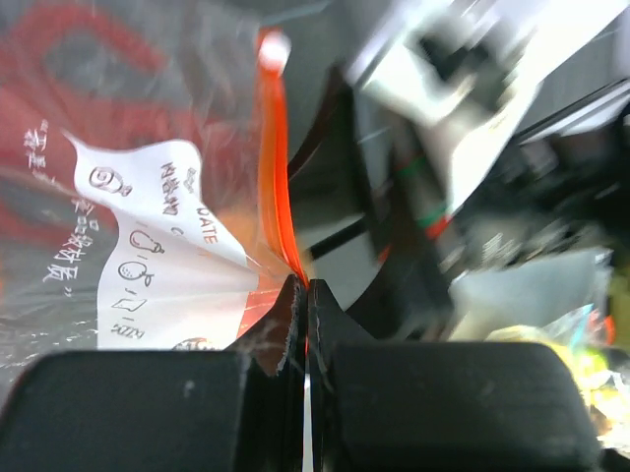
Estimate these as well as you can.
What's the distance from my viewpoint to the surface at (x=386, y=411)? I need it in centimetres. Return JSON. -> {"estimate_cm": 3.4}
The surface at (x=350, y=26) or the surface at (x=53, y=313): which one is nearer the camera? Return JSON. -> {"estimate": "surface at (x=53, y=313)"}
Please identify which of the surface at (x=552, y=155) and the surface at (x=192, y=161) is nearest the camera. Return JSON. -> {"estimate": "surface at (x=552, y=155)"}
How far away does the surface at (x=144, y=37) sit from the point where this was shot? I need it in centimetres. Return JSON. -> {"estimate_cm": 24.3}
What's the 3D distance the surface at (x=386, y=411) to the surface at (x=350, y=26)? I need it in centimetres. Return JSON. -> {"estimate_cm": 33.0}
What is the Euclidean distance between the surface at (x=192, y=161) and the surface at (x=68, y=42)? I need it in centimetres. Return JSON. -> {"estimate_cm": 9.6}
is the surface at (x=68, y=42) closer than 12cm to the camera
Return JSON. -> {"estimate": false}
